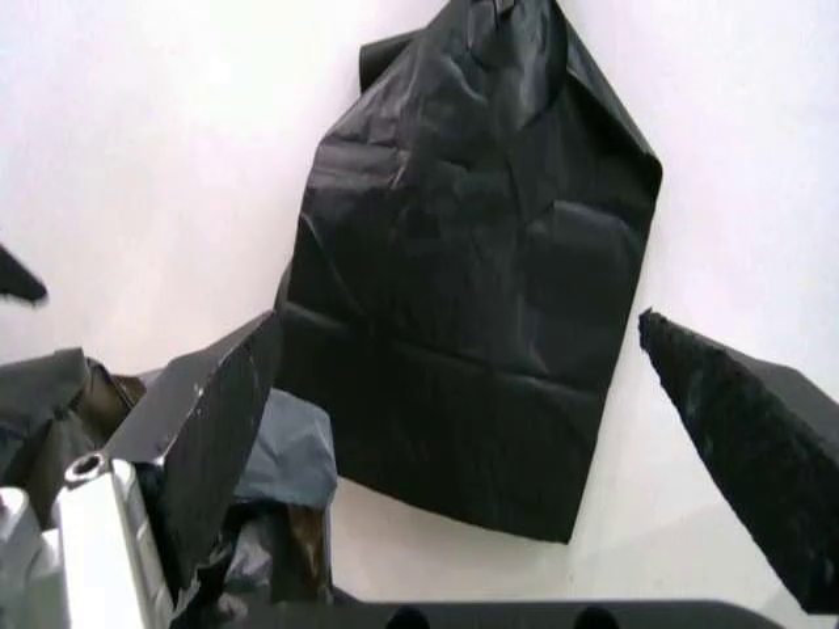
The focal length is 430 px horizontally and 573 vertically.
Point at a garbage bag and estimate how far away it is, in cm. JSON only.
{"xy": [455, 294], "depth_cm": 36.9}
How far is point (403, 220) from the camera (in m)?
0.37
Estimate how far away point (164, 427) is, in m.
0.07
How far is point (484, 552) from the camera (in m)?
0.44
